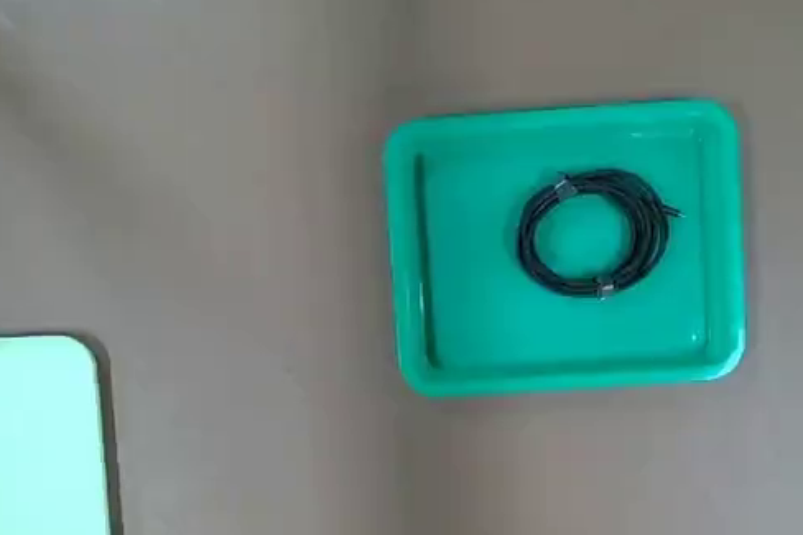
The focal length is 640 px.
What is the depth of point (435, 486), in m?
0.653
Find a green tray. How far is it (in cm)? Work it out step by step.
Location: (440, 349)
Endpoints: (390, 260), (743, 236)
Apparent size = √((743 − 390)² + (260 − 236)²) = 354 px
Real size ≈ 33.9 cm
Depth = focal length × real size / apparent size = 640 × 33.9 / 354 = 61.3 cm
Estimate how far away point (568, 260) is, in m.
0.632
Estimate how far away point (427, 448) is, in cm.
65.0
